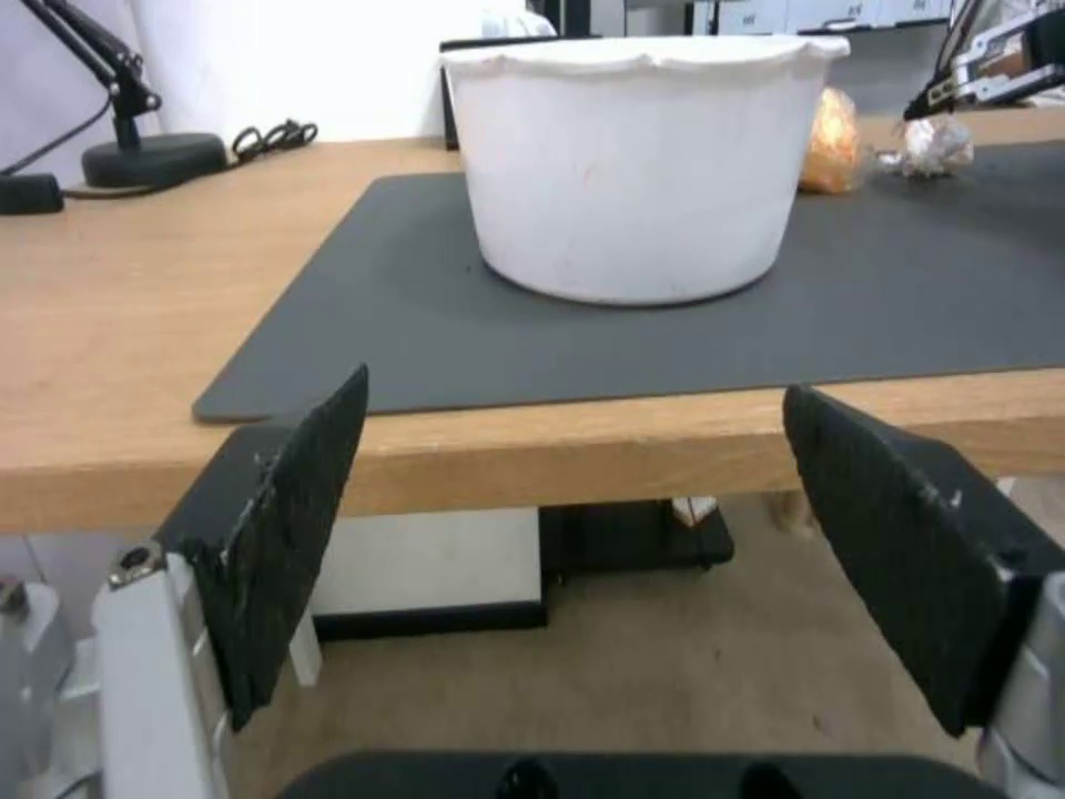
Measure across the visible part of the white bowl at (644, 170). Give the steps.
Physical span ≈ 18.7 cm
Endpoints: (466, 175), (801, 166)
Apparent span = √((801 - 466)² + (175 - 166)²) = 335 px
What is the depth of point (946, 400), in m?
0.241
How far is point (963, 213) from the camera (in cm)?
42.2
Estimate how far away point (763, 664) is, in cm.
108.3
